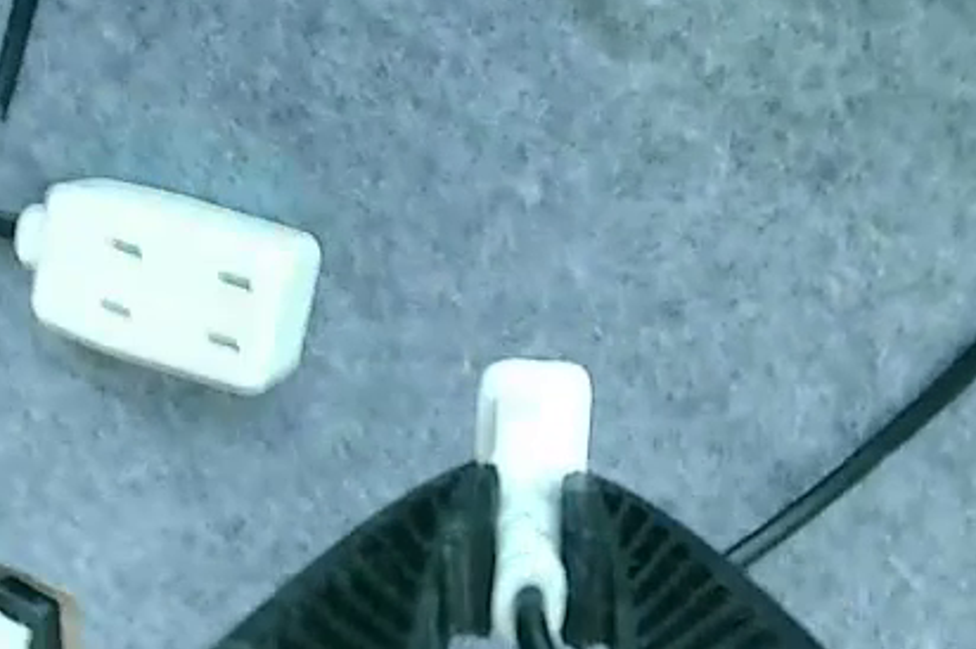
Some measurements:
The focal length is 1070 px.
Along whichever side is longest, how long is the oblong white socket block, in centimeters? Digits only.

5.9

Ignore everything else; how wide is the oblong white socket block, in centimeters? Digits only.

3.4

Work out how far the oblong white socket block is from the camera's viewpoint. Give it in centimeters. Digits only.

20.1

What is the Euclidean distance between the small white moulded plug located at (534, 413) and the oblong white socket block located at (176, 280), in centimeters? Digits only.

9.6

